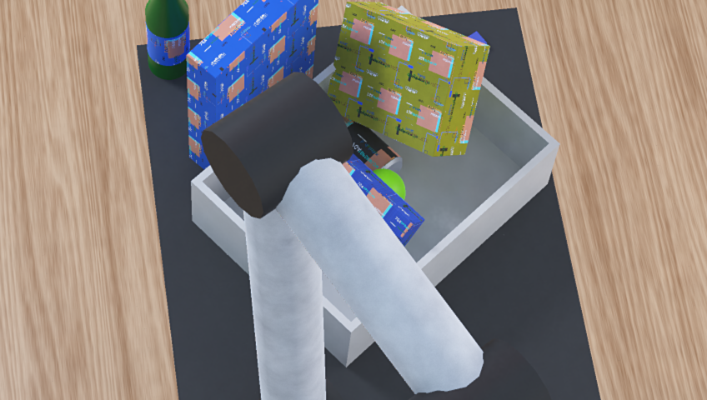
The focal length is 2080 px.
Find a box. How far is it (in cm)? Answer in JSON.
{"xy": [407, 77], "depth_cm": 275.5}
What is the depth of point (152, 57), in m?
2.92
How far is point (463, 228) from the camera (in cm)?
274.8
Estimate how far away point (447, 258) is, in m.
2.79
